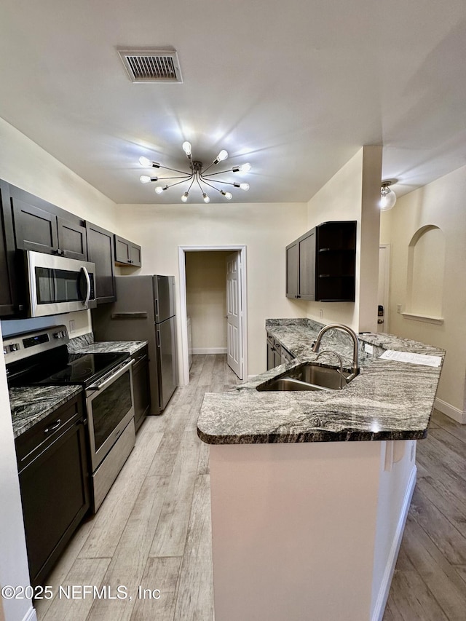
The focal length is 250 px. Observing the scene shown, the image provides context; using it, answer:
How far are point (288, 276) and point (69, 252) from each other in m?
2.76

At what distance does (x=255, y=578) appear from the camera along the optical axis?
2.99ft

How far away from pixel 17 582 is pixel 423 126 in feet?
11.7

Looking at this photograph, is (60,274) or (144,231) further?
(144,231)

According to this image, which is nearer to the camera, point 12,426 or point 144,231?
point 12,426

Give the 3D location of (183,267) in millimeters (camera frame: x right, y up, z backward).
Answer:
(-757, 662, -3891)

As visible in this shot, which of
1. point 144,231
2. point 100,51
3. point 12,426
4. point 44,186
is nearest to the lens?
point 12,426

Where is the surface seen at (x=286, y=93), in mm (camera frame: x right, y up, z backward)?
(339, 1373, -1598)

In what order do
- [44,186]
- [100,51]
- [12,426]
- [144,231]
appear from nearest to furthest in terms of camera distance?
[12,426]
[100,51]
[44,186]
[144,231]

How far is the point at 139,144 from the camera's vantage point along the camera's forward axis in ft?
7.11

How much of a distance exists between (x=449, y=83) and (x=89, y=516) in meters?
3.57

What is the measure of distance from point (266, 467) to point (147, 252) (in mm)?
3564

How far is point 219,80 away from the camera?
4.90 ft

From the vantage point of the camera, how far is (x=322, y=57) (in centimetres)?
135

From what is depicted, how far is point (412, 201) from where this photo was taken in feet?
11.2

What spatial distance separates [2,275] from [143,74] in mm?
1403

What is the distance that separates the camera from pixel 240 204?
12.5 ft

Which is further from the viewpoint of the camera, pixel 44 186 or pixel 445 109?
pixel 44 186

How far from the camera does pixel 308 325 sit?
12.6ft

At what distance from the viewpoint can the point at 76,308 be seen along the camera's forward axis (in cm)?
203

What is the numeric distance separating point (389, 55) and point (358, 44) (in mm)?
201

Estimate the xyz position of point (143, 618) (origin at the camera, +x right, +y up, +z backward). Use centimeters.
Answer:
(-42, -144, -118)

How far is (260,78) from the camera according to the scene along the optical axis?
148 cm
